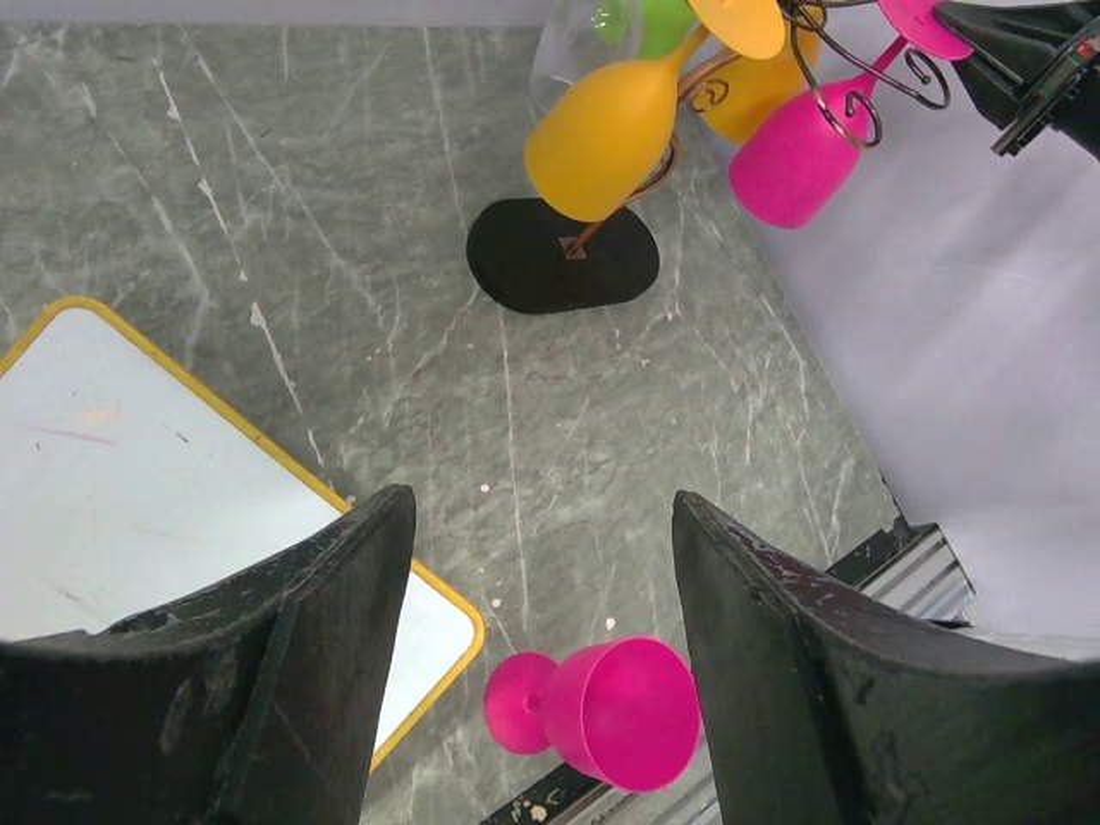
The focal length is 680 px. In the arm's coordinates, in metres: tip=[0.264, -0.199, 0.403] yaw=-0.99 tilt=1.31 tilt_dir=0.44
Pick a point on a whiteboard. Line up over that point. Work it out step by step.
Whiteboard: at (143, 490)
Where the gripper would land: (305, 640)
Offset right in the image ≈ -0.109 m
Offset up in the image ≈ 0.065 m
Image right, in the arm's axes = (cos(yaw), sin(yaw)) = (cos(-0.99), sin(-0.99)) = (0.549, -0.836)
Image up, in the arm's axes = (-sin(yaw), cos(yaw)) = (0.836, 0.549)
Move = offset right · image right + offset up · image up = -0.109 · (0.549, -0.836) + 0.065 · (0.836, 0.549) = (-0.006, 0.127) m
Goal = tip + move = (0.264, -0.199) + (-0.006, 0.127) = (0.258, -0.072) m
Distance to move = √((-0.006)² + 0.127²) = 0.127 m
Lined up before moving (within 0.02 m)? 0.127 ≥ 0.02, so no
